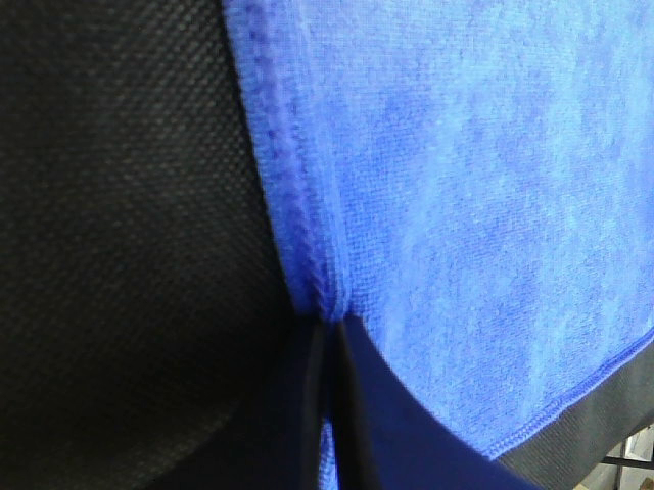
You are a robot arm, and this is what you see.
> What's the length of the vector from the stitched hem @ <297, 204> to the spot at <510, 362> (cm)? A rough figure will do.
about 11 cm
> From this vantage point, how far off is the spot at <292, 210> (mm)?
about 105 mm
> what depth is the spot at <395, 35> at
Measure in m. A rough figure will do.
about 0.12 m
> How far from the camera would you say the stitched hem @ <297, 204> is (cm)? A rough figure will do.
about 11 cm
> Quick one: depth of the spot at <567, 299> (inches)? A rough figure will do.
about 8 in
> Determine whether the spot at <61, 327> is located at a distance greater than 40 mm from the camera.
yes
